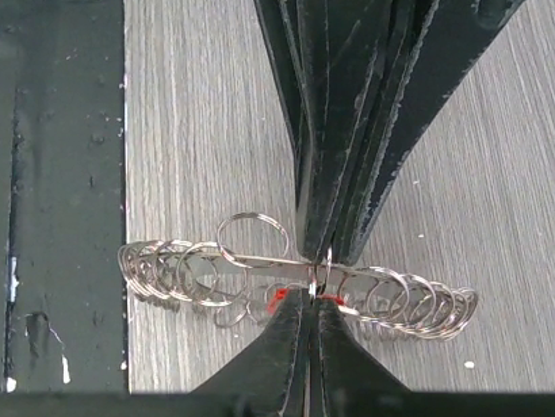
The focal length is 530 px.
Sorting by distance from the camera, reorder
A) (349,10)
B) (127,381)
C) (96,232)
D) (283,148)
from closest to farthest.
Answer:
(349,10) → (127,381) → (96,232) → (283,148)

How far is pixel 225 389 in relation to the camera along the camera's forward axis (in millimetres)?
81

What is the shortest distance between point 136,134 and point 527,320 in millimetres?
258

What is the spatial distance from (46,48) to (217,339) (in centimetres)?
20.5

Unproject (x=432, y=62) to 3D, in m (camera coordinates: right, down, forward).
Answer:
(0.030, -0.028, 0.101)

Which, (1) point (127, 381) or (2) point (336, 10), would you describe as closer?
(2) point (336, 10)

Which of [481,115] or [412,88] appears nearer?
[412,88]

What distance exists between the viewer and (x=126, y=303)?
0.293 meters

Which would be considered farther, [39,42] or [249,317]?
[39,42]

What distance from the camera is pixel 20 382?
0.276 meters

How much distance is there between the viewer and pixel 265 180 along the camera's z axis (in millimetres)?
320

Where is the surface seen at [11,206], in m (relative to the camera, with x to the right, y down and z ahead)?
(-0.147, -0.001, 0.305)

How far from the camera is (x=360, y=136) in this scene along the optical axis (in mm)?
113

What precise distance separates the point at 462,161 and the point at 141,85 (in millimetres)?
205

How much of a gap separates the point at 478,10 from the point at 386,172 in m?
0.039

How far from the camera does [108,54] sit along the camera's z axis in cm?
33.9

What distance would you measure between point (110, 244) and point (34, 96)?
0.102 m

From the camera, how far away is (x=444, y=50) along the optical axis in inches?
3.88

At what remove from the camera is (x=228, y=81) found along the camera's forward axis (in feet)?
1.113

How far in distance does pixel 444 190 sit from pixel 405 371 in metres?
0.114

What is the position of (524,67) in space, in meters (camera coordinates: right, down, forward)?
(0.170, -0.097, 0.358)

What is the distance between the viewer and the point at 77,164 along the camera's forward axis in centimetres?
31.6

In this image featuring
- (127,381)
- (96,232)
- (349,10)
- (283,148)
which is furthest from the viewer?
(283,148)
